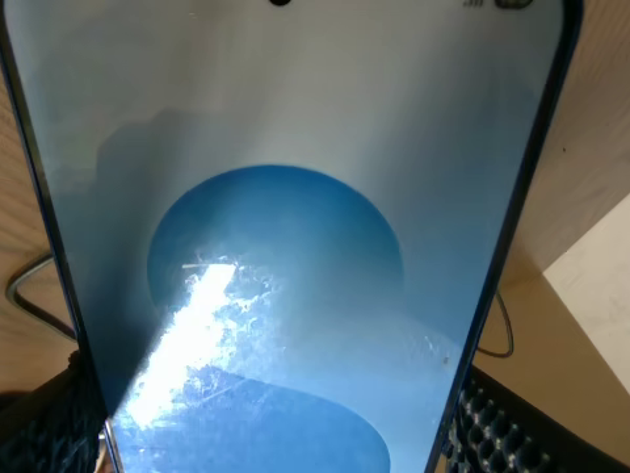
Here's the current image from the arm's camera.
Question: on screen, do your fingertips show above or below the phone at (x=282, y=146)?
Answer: below

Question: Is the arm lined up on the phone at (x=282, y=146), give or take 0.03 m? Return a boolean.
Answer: false

